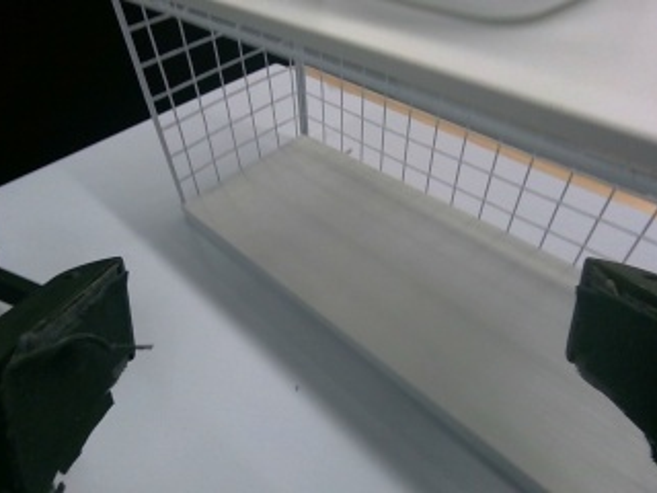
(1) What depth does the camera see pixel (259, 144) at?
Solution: 47.8 cm.
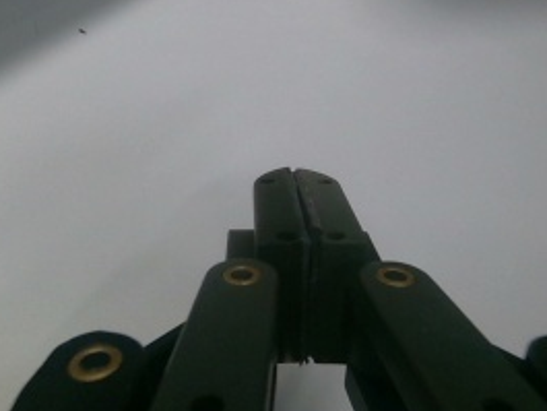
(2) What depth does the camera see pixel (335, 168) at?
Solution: 15.9 cm.
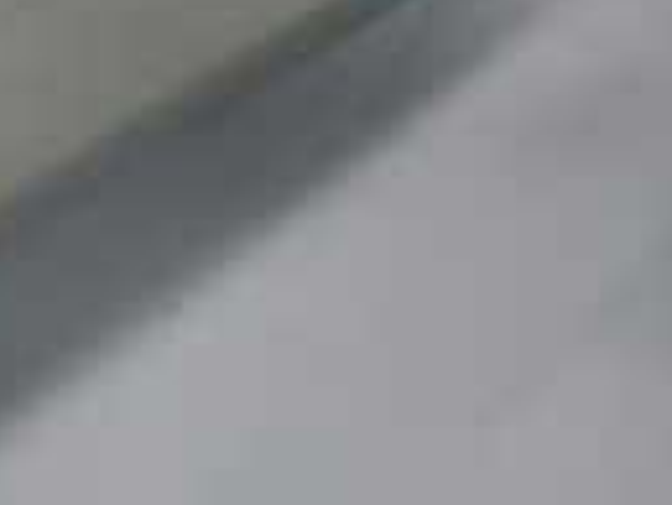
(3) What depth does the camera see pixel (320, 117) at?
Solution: 33.7 cm.
